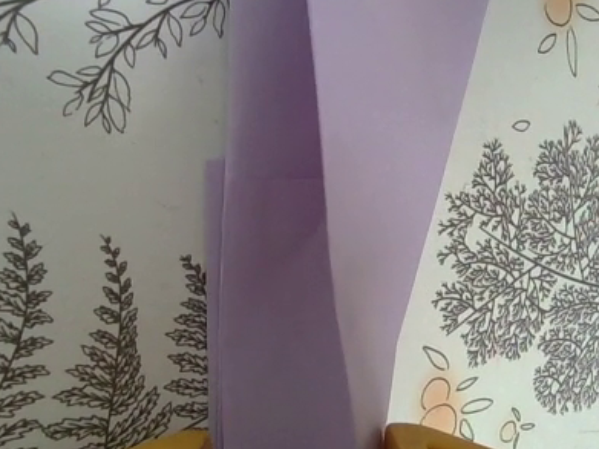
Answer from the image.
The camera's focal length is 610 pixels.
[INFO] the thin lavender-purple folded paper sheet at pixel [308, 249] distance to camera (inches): 3.9
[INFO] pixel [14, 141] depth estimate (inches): 3.1
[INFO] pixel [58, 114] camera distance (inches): 3.2
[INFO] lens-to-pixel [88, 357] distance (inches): 3.5
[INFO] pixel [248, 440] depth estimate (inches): 3.9
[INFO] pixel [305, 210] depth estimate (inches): 3.9
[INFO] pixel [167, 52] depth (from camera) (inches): 3.5
